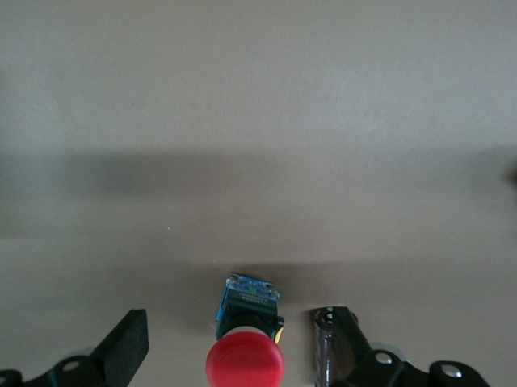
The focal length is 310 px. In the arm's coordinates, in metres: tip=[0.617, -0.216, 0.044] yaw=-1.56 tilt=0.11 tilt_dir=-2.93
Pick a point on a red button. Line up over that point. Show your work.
Red button: at (245, 364)
Where the gripper would land: (241, 315)
Error right in the image ≈ 0.003 m
Error up in the image ≈ -0.012 m
Image right, in the arm's axes = (cos(yaw), sin(yaw)) = (cos(-1.56), sin(-1.56)) = (0.011, -1.000)
Image up, in the arm's axes = (-sin(yaw), cos(yaw)) = (1.000, 0.011)
Move = error right × image right + error up × image up = 0.003 × (0.011, -1.000) + (-0.012) × (1.000, 0.011) = (-0.012, -0.003) m
Goal = tip + move = (0.617, -0.216) + (-0.012, -0.003) = (0.605, -0.219) m
Distance to move = √((-0.012)² + (-0.003)²) = 0.012 m
Lined up before moving (within 0.02 m)? 0.012 < 0.02, so yes
